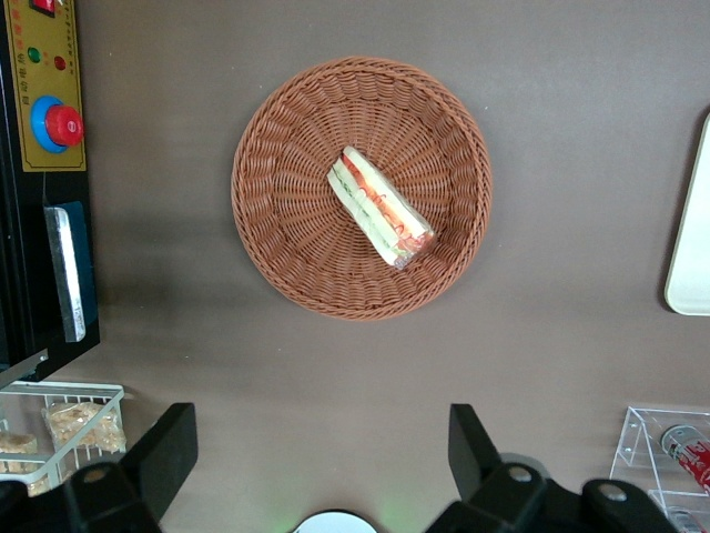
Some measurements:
**Looking at this photo, is the cream rectangular tray seen at (690,234) or the surface at (681,425) farther from where the picture was taken?**
The surface at (681,425).

**What is the Euclidean distance between the red button seen at (51,110) and the cream rectangular tray seen at (690,234)? A rough figure will do.**
29 inches.

**Checking: how far is the red button seen at (51,110) from my camera right now? A rough figure will do.**
18 inches.

**For the sandwich seen at (379,209) and the round reddish-brown basket seen at (277,245), whose distance to the camera is larger?**
The round reddish-brown basket.

**If you stretched a string from the round reddish-brown basket seen at (277,245) straight to the surface at (334,431), how long would it be? A rough figure will do.**
12 inches.

**which of the surface at (182,481) and the surface at (334,431) does the camera see from farther away**
The surface at (334,431).

**Checking: how far is the surface at (549,280) from my camera right now? A rough figure will do.**
22 inches.

